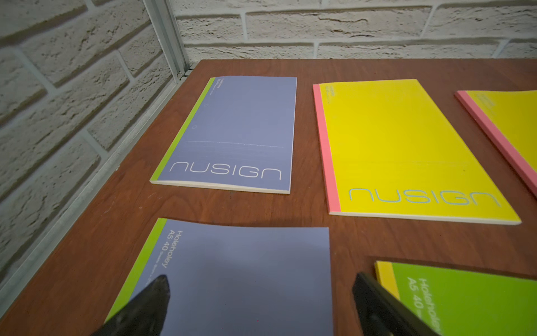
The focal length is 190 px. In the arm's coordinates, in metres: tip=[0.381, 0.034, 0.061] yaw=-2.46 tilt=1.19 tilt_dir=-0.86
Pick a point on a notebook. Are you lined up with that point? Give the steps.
Notebook: pixel (247, 276)
Spot straight below the gripper: (270, 296)
Gap right in the picture ~ -0.018 m
Gap up in the picture ~ 0.013 m
Picture right, in the arm's axes = (cos(yaw), sin(yaw)) = (cos(-2.46), sin(-2.46)) = (-0.777, -0.630)
Picture up, in the arm's axes = (-sin(yaw), cos(yaw)) = (0.630, -0.777)
Move = gap right * picture right + gap up * picture up = -0.018 * (-0.777, -0.630) + 0.013 * (0.630, -0.777) = (0.022, 0.001) m
New position = tip + move = (0.381, 0.034) + (0.022, 0.001) = (0.403, 0.035) m
Distance to move = sqrt(0.022**2 + 0.001**2) = 0.022 m
Lined up (within 0.02 m)? 0.022 >= 0.02, so no
